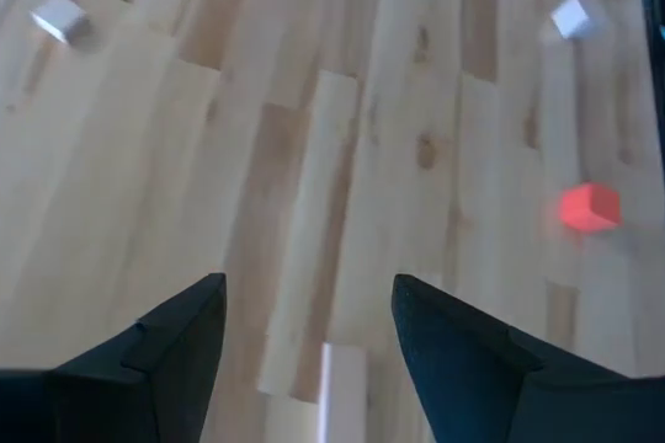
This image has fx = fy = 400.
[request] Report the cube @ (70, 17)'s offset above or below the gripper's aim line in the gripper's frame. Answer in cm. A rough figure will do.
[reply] up: 10 cm
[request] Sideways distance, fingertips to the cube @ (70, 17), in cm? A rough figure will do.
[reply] left: 18 cm
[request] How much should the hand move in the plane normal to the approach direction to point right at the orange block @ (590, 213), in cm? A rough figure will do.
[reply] right: 26 cm; down: 5 cm
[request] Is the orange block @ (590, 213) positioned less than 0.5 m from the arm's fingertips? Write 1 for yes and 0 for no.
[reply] 1
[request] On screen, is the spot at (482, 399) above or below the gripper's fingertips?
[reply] below
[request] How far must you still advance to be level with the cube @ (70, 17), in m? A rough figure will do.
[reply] 0.27 m
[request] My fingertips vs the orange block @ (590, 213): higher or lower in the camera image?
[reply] lower
